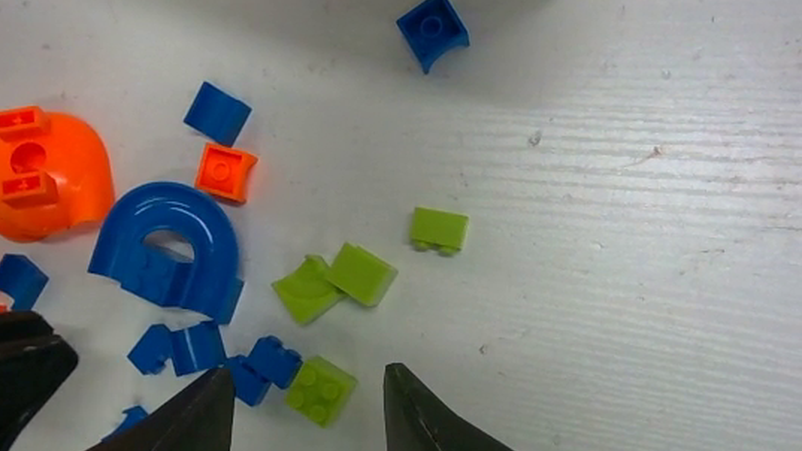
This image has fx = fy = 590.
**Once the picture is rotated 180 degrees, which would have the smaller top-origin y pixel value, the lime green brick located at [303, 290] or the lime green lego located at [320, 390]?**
the lime green lego

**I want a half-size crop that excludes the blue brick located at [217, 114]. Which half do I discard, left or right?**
left

